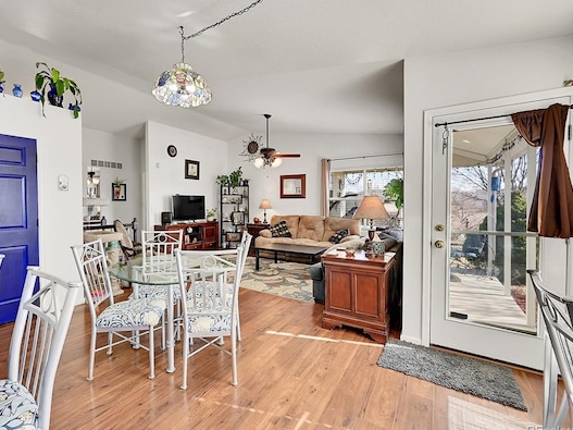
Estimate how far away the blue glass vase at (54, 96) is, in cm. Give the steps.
Endpoints: (54, 85), (54, 106)
Real span ≈ 23.1 cm
Span in the image = 106 − 85 = 21 px
Focal length ≈ 310 px
Depth = focal length × real span ÷ span in the image = 310 × 23.1 ÷ 21 = 341.0 cm
